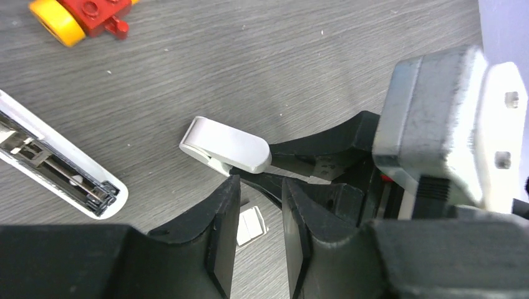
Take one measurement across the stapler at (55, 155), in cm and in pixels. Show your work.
Actual size: about 2.9 cm
Opposite edges: (36, 181), (67, 140)
Size in pixels = sqrt((67 - 36)^2 + (181 - 140)^2) = 51 px
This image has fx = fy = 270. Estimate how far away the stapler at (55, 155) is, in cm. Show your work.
Distance = focal length * actual size / size in pixels = 270 * 2.9 / 51 = 15.4 cm
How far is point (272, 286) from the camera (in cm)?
27.0
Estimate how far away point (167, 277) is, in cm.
4.8
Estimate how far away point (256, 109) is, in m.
0.250
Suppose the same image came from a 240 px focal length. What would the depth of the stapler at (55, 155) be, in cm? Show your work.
Distance = focal length * actual size / size in pixels = 240 * 2.9 / 51 = 13.6 cm
